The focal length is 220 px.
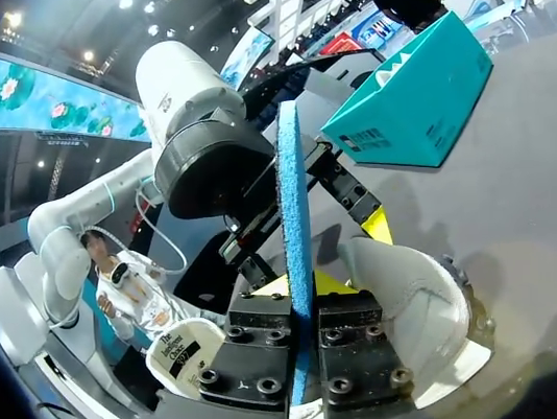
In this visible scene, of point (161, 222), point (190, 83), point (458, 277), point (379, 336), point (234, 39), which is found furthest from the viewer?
point (234, 39)

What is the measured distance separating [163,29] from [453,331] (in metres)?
6.914

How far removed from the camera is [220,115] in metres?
0.162

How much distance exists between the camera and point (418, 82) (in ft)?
0.710

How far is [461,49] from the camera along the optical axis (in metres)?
0.198

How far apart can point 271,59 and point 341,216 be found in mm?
7521

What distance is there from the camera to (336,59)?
2.148m

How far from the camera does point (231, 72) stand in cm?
615.1

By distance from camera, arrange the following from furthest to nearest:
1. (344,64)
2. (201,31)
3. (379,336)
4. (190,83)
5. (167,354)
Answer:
1. (201,31)
2. (344,64)
3. (190,83)
4. (167,354)
5. (379,336)

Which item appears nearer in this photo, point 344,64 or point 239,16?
point 344,64

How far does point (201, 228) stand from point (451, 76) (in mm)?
2713

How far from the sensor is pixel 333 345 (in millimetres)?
65

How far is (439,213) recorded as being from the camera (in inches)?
8.06

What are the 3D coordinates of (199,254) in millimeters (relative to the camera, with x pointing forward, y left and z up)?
(2645, 1002, -572)

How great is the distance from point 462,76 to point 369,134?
0.669 ft

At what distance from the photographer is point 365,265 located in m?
0.103

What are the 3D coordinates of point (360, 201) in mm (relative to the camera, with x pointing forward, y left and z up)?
(141, -55, 5)

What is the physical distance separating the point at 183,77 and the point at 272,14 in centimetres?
776.6

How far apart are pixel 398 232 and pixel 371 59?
9.608 feet

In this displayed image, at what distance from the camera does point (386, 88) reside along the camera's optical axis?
0.221 m

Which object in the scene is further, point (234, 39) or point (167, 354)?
point (234, 39)

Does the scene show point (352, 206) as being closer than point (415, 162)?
Yes

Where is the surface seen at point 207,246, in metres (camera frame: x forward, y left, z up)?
(2.633, 0.892, -0.458)
